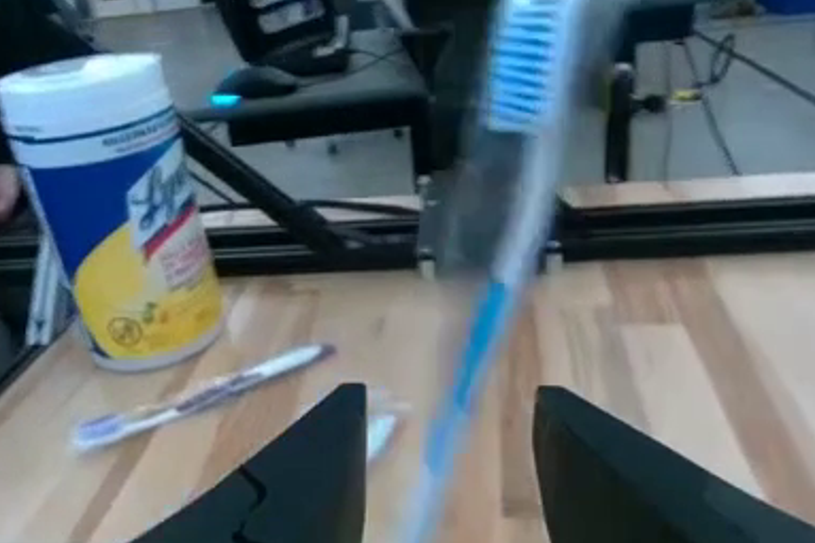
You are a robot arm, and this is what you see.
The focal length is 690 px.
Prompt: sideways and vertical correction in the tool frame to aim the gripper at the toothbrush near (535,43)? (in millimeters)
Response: Right by 20 mm, then up by 54 mm.

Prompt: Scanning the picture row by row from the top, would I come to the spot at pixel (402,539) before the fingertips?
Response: No.

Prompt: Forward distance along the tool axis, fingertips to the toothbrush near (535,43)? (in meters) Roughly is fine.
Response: 0.05 m.

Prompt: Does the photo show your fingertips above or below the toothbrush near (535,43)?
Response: Below.

